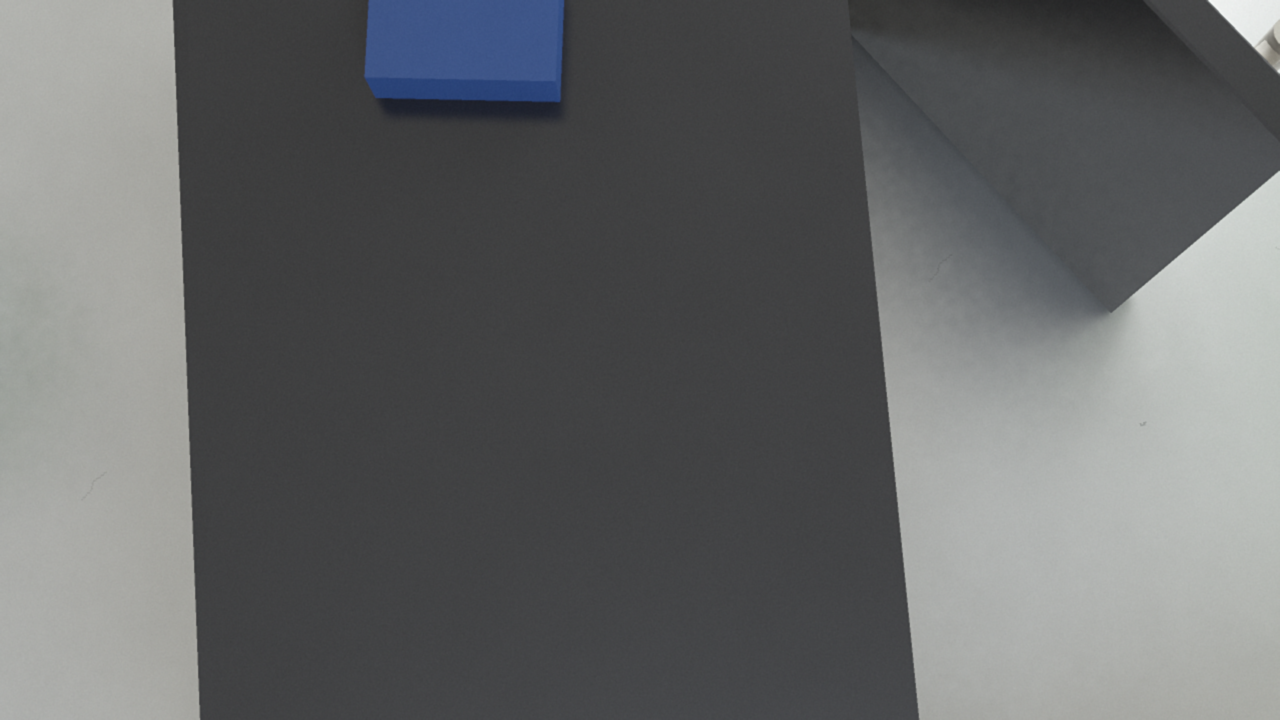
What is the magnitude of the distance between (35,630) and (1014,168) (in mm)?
427

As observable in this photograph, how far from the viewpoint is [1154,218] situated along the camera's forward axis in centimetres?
65.2

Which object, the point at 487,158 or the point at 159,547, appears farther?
the point at 159,547

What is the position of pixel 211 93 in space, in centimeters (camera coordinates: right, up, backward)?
(-12.3, 7.6, -54.2)

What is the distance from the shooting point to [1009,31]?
641mm

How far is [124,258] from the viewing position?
0.779 meters

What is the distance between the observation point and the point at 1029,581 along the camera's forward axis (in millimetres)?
749

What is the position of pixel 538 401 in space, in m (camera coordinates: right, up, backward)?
(-0.028, -0.012, -0.526)

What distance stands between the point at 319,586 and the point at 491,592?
47mm

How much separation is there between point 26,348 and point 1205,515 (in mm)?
480

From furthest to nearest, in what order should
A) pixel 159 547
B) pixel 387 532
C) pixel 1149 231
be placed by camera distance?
pixel 159 547 → pixel 1149 231 → pixel 387 532

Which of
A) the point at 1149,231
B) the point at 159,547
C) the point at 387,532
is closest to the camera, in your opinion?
the point at 387,532

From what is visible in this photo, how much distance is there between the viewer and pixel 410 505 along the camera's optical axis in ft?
1.712

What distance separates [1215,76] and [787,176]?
125mm

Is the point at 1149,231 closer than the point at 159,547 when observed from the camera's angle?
Yes

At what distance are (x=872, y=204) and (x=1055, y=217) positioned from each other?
7.8 centimetres

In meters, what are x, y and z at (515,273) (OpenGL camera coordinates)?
(-0.035, 0.024, -0.532)

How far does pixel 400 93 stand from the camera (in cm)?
53.6

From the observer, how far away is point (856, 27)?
0.772 meters

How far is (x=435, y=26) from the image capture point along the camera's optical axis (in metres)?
0.524

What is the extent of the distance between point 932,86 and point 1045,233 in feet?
0.247

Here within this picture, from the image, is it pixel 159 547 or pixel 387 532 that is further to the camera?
pixel 159 547

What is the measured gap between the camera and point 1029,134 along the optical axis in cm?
69.5
